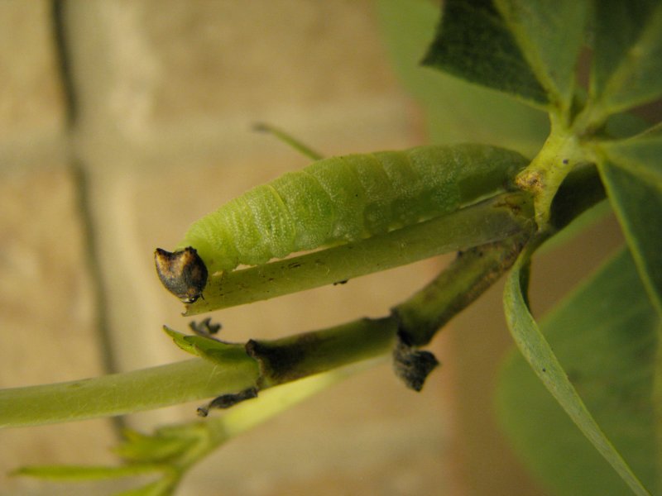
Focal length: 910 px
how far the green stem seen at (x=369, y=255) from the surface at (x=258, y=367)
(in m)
0.010m
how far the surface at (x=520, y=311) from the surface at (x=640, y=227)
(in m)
0.009m
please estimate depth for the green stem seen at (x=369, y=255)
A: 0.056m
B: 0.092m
A
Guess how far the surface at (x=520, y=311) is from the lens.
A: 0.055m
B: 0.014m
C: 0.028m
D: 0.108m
A
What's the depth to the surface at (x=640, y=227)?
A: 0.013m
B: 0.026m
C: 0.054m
C
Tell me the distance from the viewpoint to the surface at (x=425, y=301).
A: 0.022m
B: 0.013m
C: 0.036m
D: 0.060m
D
